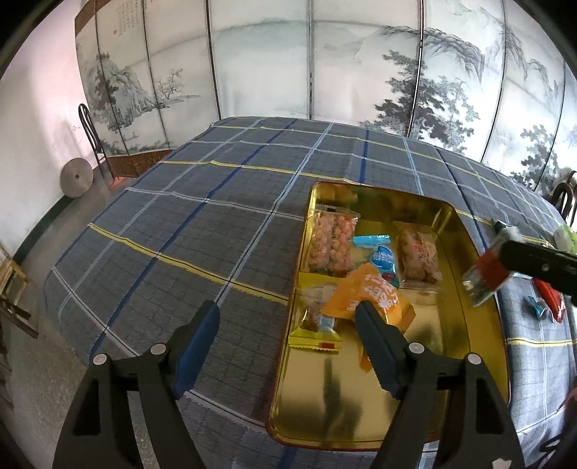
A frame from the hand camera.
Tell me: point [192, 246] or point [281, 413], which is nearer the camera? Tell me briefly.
Comparing point [192, 246] with point [281, 413], the nearer to the camera is point [281, 413].
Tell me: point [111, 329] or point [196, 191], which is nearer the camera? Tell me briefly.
Comparing point [111, 329] with point [196, 191], the nearer to the camera is point [111, 329].
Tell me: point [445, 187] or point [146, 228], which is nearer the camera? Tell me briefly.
Comparing point [445, 187] with point [146, 228], the nearer to the camera is point [146, 228].
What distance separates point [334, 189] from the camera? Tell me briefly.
From the viewpoint of this photo, point [334, 189] is 238 mm away.
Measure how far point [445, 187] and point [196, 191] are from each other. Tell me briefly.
The real-world distance between point [445, 187] and point [196, 191] is approximately 446 mm.
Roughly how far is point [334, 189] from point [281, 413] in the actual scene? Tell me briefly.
The distance separating point [334, 189] and point [281, 413] is roughly 222 mm.
